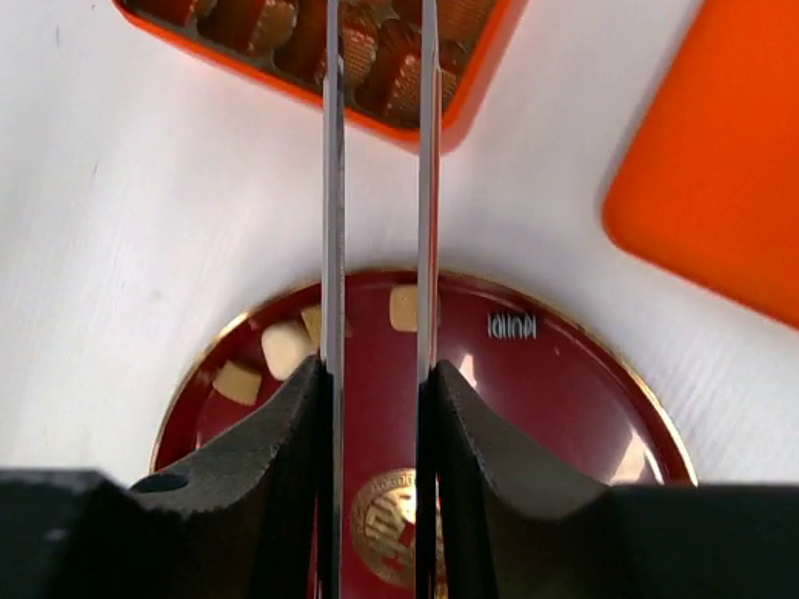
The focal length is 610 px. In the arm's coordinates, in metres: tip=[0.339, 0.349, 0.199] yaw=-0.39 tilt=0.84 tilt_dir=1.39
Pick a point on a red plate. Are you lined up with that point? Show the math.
Red plate: pixel (611, 431)
Spot straight below the gripper: (457, 315)
Offset right in the image ≈ 0.080 m
Offset up in the image ≈ -0.058 m
Image right, in the arm's axes = (cos(yaw), sin(yaw)) = (cos(-0.39), sin(-0.39)) = (0.925, -0.380)
Image up, in the arm's axes = (-sin(yaw), cos(yaw)) = (0.380, 0.925)
Move = offset right · image right + offset up · image up = 0.080 · (0.925, -0.380) + (-0.058) · (0.380, 0.925) = (0.052, -0.084) m
Target = tip + move = (0.339, 0.349) + (0.052, -0.084) = (0.391, 0.265) m
Distance to move = √(0.052² + (-0.084)²) = 0.099 m
Lined up (within 0.02 m)? 0.099 ≥ 0.02, so no
